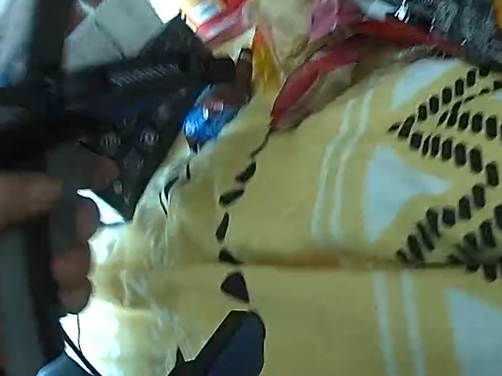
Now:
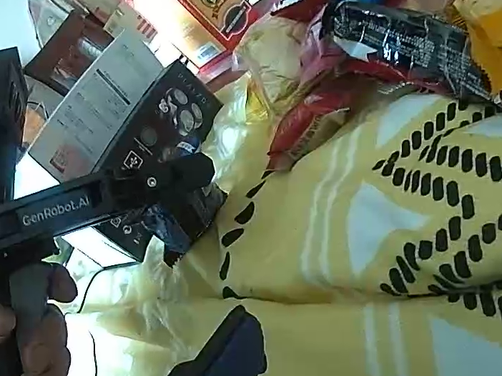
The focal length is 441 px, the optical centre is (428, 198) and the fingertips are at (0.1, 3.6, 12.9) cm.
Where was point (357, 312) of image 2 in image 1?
[366, 279]
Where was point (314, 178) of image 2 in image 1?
[325, 137]
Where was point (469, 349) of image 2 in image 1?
[488, 323]
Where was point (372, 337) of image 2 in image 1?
[384, 307]
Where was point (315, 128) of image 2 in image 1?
[319, 88]
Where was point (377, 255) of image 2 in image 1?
[395, 220]
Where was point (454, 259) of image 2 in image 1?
[480, 228]
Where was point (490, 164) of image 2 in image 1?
out of view
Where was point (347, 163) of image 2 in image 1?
[360, 124]
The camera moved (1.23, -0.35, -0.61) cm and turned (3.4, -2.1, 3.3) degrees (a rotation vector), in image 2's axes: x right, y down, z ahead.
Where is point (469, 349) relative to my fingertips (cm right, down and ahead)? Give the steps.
In image 1: (488, 323)
Lens distortion: small
Corrected for the turn = (488, 323) rotated by (-3.4, 2.1, -3.3) degrees = (514, 348)
Shift in x = 514 - 469 = 45 px
Pixels from centre = 514 - 428 = 86 px
Depth = (focal length * move right - pixels from centre * move ahead) / shift = (441 * 1.23 - 86 * (-0.61)) / 45 = (542.43 - (-52.46)) / 45 = 594.89 / 45 = 13.2 cm
Right of the camera ≈ 1.3 cm
Down from the camera ≈ 4.8 cm
Offset = (right, down, depth) - fingertips = (1.3, 4.8, 13.2) - (0.1, 3.6, 12.9) = (1.2, 1.2, 0.3) cm
If I closed now, would that point be between the fingertips? maybe
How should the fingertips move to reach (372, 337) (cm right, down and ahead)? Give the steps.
In image 1: (384, 307)
Lens distortion: small
Corrected for the turn = (384, 307) rotated by (-3.4, 2.1, -3.3) degrees = (407, 337)
Shift in x = 407 - 372 = 35 px
Pixels from centre = 407 - 428 = -21 px
Depth = (focal length * move right - pixels from centre * move ahead) / shift = (441 * 1.23 - (-21) * (-0.61)) / 35 = (542.43 - 12.81) / 35 = 529.62 / 35 = 15.1 cm
Right of the camera ≈ -2.0 cm
Down from the camera ≈ 5.0 cm
Offset = (right, down, depth) - fingertips = (-2.0, 5.0, 15.1) - (0.1, 3.6, 12.9) = (-2.1, 1.4, 2.2) cm
If I closed now, would that point be between the fingertips? no
